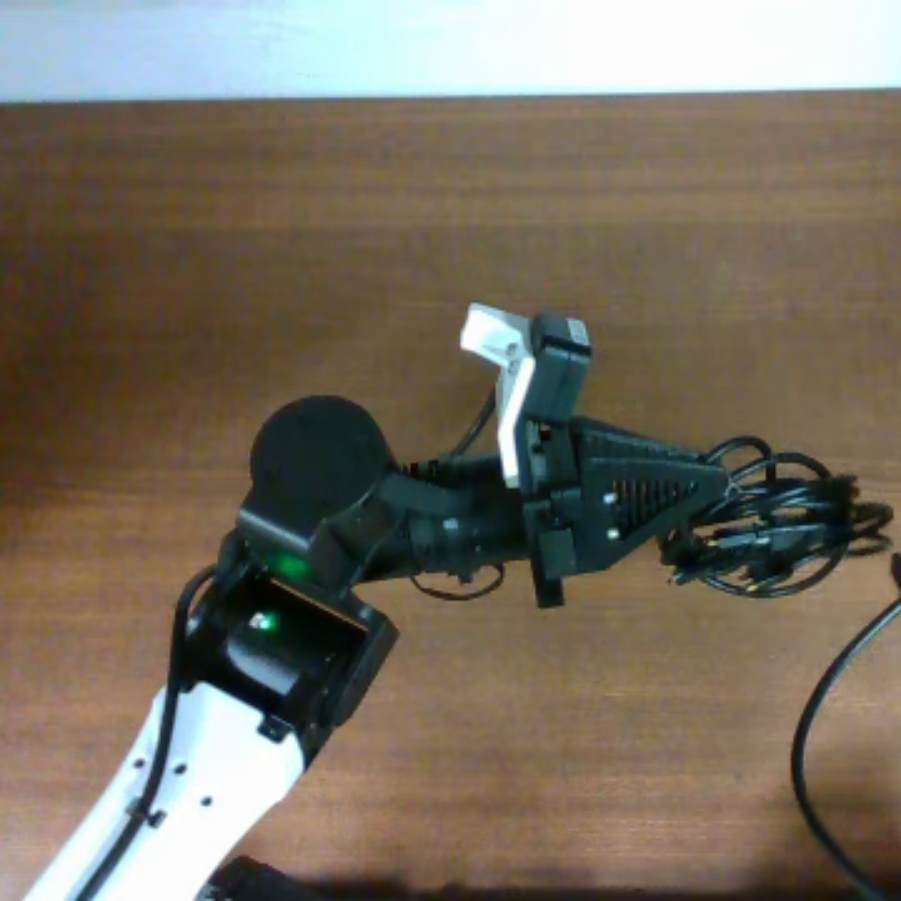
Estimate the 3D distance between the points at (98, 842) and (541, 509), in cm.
22.7
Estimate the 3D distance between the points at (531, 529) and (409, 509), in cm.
6.4
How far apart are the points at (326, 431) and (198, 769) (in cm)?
15.3
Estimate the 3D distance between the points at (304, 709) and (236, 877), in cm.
25.8
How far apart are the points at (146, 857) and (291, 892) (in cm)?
26.7
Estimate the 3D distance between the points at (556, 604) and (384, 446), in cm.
12.0
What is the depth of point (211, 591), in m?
0.544
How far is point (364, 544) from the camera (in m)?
0.510
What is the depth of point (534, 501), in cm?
51.2
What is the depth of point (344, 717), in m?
0.536
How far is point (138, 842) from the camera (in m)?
0.462
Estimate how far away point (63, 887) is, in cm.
45.0
